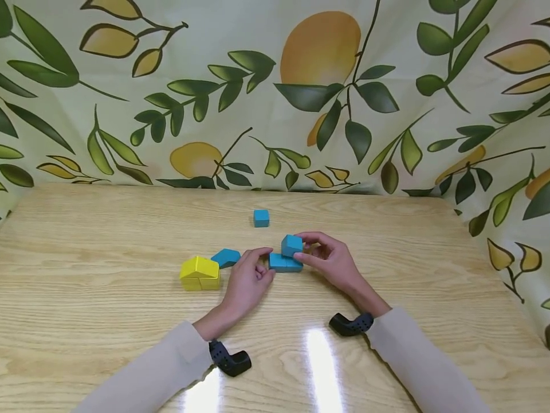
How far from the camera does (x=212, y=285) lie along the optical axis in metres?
0.46

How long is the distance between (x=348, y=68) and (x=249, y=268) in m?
0.36

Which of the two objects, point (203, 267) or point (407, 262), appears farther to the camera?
point (407, 262)

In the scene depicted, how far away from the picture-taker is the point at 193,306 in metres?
0.44

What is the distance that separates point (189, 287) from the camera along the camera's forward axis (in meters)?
0.44

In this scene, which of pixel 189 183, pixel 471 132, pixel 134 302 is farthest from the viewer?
pixel 189 183

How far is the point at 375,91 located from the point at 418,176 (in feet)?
0.87

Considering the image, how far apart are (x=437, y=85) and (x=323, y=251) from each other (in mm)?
362

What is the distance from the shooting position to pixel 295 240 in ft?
1.57

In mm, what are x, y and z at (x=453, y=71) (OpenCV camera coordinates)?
(274, -232, 436)

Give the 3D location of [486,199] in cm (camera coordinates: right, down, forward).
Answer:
(44.9, -1.7, 60.7)

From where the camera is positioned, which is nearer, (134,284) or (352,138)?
(134,284)

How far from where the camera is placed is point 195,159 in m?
0.54

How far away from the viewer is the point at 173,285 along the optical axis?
1.508 feet

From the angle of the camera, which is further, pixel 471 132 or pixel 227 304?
pixel 471 132

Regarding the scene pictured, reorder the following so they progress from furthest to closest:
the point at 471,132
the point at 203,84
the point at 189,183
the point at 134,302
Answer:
the point at 189,183, the point at 471,132, the point at 134,302, the point at 203,84

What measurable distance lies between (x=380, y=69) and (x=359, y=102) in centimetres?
5.7

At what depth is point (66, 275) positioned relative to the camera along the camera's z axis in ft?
1.44

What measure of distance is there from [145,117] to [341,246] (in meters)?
0.42

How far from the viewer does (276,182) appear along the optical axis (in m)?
0.62

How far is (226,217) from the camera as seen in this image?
579 millimetres

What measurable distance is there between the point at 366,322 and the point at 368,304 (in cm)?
2.9

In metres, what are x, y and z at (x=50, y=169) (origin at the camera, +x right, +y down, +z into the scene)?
(-0.502, -0.091, 0.554)
